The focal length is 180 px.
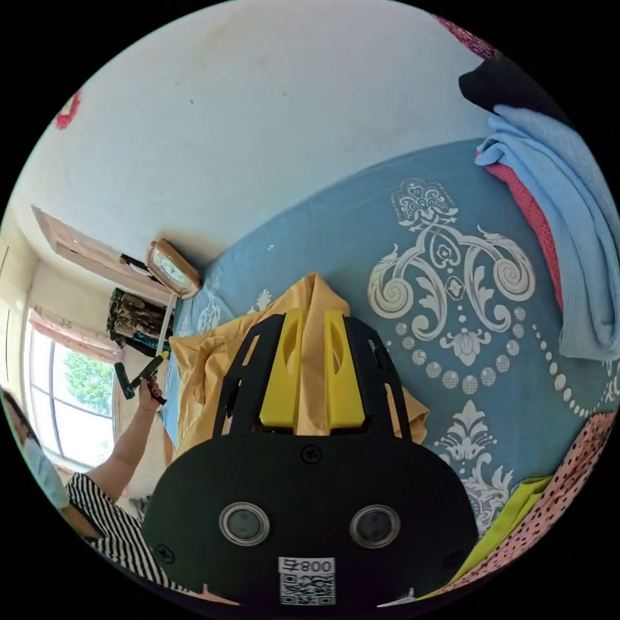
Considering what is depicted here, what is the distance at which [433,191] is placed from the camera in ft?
0.83

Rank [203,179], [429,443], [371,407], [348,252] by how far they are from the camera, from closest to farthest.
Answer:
[371,407] → [429,443] → [348,252] → [203,179]

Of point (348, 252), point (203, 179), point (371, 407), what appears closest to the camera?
point (371, 407)

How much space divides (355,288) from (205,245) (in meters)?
0.83

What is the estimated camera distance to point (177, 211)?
57.1 cm

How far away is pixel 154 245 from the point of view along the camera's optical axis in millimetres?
700

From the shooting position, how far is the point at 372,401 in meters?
0.07

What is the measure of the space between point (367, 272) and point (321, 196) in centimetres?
32.4

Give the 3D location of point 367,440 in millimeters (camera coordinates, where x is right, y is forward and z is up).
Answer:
(18, 48, -39)

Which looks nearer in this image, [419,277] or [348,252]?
[419,277]

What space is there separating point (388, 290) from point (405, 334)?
74mm

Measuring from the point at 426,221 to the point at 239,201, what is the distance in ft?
1.96

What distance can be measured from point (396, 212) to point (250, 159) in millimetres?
441

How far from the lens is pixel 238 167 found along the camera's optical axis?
41.9cm

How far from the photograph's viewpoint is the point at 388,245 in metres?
0.29

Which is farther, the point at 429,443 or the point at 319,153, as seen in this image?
the point at 319,153

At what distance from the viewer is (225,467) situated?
0.04 metres

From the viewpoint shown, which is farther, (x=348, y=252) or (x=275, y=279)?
(x=275, y=279)

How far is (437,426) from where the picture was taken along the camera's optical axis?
168 millimetres

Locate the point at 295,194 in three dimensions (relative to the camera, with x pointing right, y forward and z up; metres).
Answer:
(-0.053, 0.508, 0.392)

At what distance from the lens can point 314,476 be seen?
0.04 metres

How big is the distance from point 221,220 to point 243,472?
815mm

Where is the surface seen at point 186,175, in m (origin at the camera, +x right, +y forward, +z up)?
(-0.432, 0.419, 0.486)
